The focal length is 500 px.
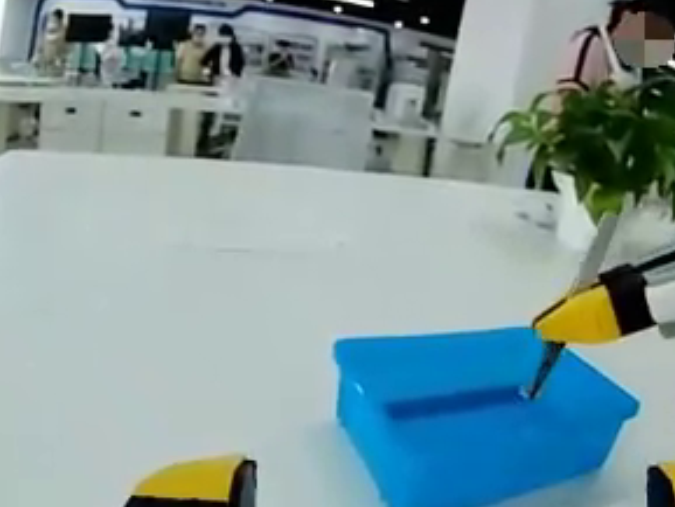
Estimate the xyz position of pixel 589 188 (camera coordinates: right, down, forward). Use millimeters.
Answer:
(398, -104, 707)

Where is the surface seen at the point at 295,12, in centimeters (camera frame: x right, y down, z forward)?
(-54.8, -248.6, 476.1)

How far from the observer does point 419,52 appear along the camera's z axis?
4721mm

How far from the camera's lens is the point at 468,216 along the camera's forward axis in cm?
93.2

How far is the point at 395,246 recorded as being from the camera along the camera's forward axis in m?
0.694

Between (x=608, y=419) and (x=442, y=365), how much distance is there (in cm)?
12.4

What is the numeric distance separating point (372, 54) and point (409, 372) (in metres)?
5.009

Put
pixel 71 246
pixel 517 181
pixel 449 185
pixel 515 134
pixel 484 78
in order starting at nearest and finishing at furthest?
pixel 71 246 < pixel 515 134 < pixel 449 185 < pixel 517 181 < pixel 484 78

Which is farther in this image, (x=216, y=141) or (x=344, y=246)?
(x=216, y=141)

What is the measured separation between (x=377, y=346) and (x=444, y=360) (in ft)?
0.184

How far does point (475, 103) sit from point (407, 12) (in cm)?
215.2

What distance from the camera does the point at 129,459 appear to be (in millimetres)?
260

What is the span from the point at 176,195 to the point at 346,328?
0.478 metres

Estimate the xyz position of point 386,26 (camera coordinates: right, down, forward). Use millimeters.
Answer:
(434, -2390, 4834)

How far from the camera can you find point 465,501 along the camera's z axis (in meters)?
0.240

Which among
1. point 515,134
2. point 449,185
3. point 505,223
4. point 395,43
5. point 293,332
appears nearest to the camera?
point 293,332

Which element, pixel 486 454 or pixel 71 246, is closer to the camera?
pixel 486 454

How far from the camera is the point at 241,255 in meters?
0.590

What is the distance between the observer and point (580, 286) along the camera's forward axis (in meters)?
0.256

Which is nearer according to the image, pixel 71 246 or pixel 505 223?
pixel 71 246

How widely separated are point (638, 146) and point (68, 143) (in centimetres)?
260.2

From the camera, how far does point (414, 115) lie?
346.9 cm

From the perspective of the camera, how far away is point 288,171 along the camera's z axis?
3.579ft
